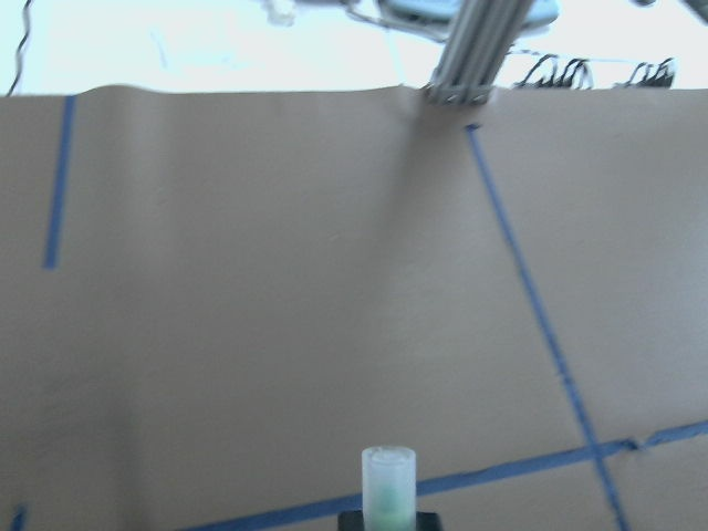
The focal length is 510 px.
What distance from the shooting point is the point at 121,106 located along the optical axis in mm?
514

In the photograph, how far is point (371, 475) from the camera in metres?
0.153

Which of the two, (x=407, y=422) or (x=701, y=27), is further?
(x=701, y=27)

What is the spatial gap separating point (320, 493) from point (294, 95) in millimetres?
405

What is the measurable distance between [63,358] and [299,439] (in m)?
0.182

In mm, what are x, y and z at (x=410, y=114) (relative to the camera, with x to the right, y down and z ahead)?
(64, -172, 575)

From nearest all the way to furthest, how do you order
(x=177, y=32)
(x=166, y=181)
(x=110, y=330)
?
(x=110, y=330)
(x=166, y=181)
(x=177, y=32)

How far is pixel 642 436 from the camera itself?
0.412m

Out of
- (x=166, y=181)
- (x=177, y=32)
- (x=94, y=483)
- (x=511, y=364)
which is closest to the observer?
(x=94, y=483)

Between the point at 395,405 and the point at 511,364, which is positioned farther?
the point at 511,364

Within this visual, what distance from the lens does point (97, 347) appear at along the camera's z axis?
0.383 m

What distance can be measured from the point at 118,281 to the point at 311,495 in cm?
22.5

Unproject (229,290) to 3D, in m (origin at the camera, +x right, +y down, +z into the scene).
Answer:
(-0.103, 0.019, 0.426)

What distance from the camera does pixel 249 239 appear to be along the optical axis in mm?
456

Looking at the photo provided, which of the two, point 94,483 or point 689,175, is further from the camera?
point 689,175

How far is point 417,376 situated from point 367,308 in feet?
0.232

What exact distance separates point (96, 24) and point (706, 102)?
0.847 m

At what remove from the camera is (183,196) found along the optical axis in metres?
0.469

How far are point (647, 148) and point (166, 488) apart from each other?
61.9 centimetres

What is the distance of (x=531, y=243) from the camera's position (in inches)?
19.83

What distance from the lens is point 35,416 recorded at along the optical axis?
0.352m

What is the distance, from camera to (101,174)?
467 mm

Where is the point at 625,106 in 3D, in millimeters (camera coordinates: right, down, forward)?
(344, -204, 649)
